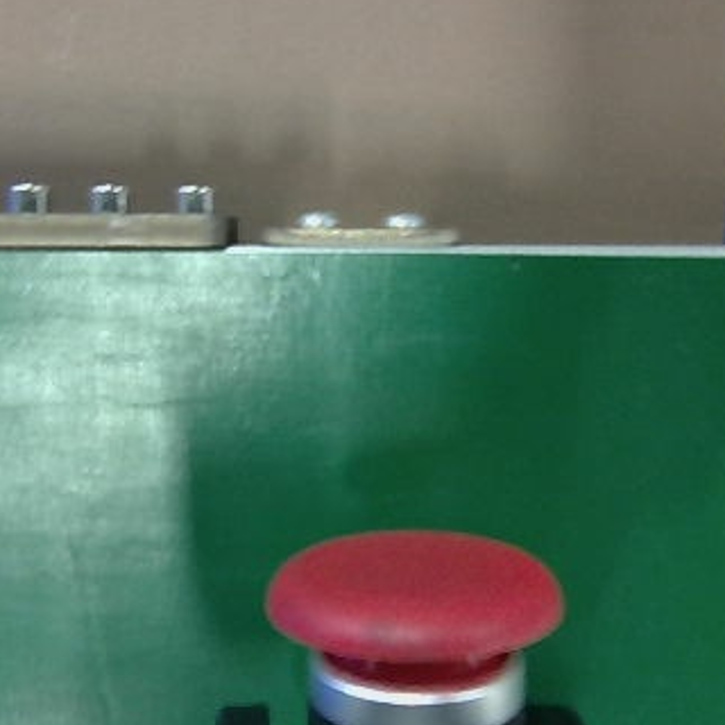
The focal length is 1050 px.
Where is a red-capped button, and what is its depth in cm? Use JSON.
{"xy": [377, 599], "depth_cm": 13.7}
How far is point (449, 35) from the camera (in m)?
0.235
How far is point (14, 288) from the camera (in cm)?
17.7
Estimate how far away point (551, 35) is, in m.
0.235
